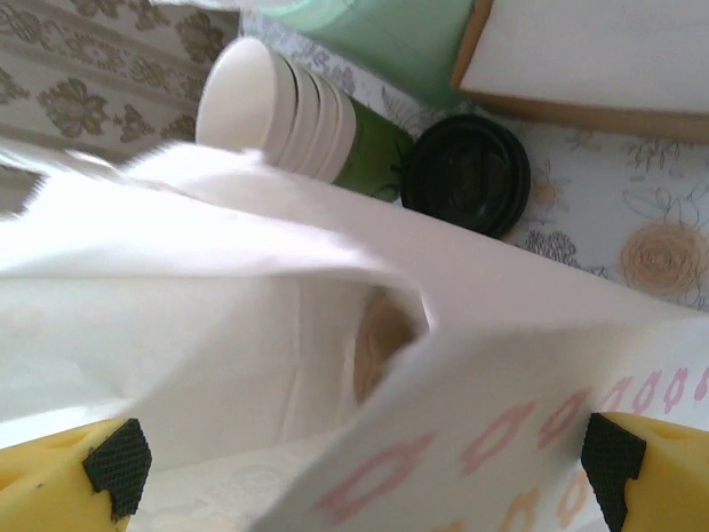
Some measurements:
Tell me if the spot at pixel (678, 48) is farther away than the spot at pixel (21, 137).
no
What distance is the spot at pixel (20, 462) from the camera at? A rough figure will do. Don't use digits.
seventy-two millimetres
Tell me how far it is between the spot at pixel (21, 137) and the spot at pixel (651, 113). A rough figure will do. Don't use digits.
five hundred eighty-eight millimetres
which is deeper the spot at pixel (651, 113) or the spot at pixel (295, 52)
the spot at pixel (295, 52)
